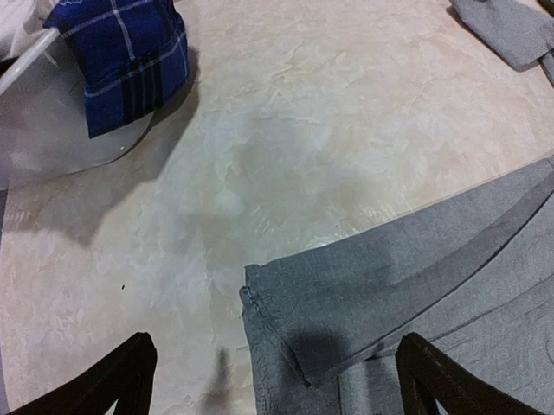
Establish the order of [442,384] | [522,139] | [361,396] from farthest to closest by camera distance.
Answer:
[522,139] → [361,396] → [442,384]

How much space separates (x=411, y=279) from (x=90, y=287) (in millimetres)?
256

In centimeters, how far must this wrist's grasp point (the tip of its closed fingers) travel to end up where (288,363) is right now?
9.3

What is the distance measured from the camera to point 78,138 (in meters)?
0.193

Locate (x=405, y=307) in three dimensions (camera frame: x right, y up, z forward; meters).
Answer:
(0.085, -0.068, 0.172)

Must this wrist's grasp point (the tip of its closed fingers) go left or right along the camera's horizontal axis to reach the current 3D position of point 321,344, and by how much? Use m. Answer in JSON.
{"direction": "right", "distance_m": 0.029}

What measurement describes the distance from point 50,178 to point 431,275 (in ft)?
1.187

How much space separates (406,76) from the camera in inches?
9.47

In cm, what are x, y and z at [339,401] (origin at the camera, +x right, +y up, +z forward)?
(4.1, -12.7, 15.5)

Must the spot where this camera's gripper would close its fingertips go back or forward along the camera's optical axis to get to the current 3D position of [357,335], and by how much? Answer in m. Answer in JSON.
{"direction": "forward", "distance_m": 0.077}

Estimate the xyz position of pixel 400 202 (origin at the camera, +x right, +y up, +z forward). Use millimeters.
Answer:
(92, 0, 203)

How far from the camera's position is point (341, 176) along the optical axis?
0.710 feet

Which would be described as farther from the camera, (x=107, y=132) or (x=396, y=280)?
(x=107, y=132)

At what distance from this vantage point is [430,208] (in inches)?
7.55

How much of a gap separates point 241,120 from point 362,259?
0.498 ft

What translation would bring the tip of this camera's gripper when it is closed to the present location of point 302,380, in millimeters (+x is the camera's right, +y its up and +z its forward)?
(17, -61, 72)

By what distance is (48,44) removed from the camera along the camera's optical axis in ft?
0.368

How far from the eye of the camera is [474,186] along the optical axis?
196 mm

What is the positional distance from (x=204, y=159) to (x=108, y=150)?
89 millimetres

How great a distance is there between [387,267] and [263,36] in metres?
0.260

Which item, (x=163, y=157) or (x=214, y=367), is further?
(x=163, y=157)

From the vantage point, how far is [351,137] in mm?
226

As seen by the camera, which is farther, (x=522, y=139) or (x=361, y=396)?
(x=522, y=139)

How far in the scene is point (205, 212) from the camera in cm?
22.3

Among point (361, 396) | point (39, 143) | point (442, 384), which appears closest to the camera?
point (442, 384)

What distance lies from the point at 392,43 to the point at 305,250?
229 millimetres

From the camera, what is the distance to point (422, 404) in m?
0.074
